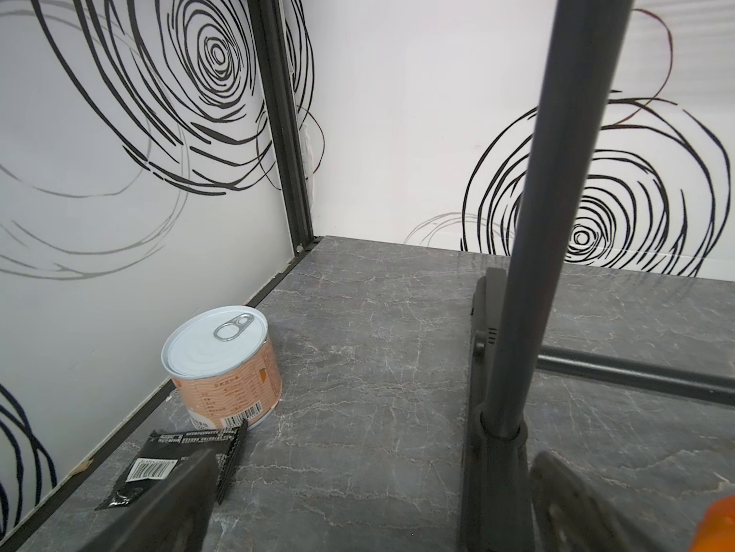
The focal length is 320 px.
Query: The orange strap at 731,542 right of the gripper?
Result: Yes
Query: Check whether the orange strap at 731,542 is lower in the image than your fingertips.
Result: Yes.
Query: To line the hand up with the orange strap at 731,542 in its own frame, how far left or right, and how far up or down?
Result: Move 0.144 m right and 0.059 m down.
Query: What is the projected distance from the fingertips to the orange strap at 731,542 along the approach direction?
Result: 0.008 m from the fingertips.
